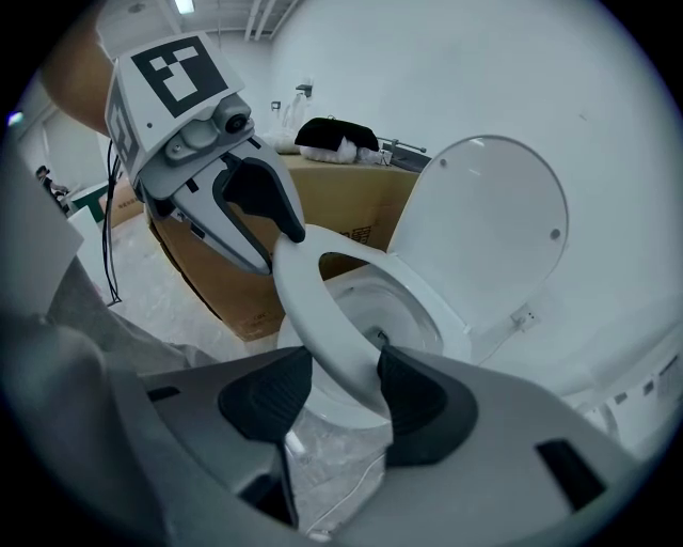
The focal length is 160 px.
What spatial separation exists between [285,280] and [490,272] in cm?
40.1

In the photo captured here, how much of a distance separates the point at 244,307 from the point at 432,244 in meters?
0.626

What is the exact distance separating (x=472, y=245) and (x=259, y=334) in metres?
0.855

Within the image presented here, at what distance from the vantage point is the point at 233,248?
0.319 ft

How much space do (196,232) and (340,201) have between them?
389mm

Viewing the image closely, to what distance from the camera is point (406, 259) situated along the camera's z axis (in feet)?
1.560

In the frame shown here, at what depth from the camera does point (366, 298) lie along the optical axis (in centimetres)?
54.3

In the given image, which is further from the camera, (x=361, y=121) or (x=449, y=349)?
(x=361, y=121)

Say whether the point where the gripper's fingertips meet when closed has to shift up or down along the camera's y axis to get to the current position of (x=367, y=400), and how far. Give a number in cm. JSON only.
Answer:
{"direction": "down", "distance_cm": 3.8}

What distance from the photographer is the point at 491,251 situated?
27.4 centimetres

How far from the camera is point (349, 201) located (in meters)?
0.441

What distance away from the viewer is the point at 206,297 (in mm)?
395

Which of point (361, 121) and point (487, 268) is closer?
point (487, 268)

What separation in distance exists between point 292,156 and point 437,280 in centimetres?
56.9

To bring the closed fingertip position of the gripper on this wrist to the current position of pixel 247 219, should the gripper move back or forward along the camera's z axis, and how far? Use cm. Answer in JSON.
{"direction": "forward", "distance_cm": 21.5}

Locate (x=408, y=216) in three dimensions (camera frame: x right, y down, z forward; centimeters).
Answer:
(18.2, -15.1, 43.2)

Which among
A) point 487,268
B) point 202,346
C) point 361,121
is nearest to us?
point 487,268

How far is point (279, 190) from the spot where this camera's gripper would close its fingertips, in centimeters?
14.1

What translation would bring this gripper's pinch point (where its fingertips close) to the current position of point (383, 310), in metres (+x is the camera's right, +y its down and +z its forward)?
(0.145, 0.094, 0.446)

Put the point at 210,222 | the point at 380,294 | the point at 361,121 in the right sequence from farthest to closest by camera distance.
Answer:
the point at 361,121 → the point at 380,294 → the point at 210,222

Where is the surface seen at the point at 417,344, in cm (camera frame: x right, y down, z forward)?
(22.5, 23.3, 44.5)

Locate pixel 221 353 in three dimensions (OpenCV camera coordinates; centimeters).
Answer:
(-60.0, 41.0, 61.9)

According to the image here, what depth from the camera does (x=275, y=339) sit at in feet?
2.311

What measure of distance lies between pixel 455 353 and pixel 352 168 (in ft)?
1.706

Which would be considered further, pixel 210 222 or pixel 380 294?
pixel 380 294

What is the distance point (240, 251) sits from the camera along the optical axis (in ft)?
0.331

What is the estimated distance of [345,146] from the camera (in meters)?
0.397
